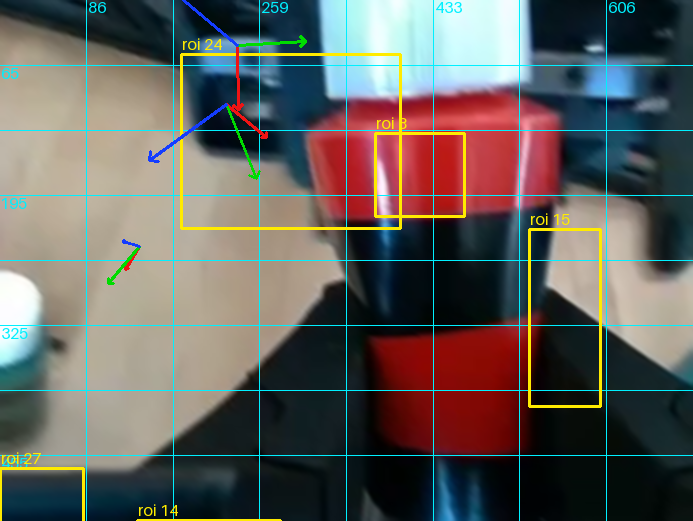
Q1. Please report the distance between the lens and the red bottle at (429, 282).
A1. I'd estimate 8.6 cm.

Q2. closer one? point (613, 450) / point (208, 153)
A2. Point (613, 450) is closer to the camera.

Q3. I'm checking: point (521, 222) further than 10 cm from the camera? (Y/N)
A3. N

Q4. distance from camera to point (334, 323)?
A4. Point (334, 323) sits about 9.1 cm away.

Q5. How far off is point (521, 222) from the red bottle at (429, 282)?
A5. Roughly 1.3 cm.

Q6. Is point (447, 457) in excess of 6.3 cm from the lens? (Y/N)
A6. Y

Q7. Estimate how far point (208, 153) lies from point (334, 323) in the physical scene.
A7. ~12.9 cm

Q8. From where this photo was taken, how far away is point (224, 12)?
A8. Point (224, 12) sits about 19.8 cm away.

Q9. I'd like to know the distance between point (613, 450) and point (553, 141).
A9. ~3.6 cm

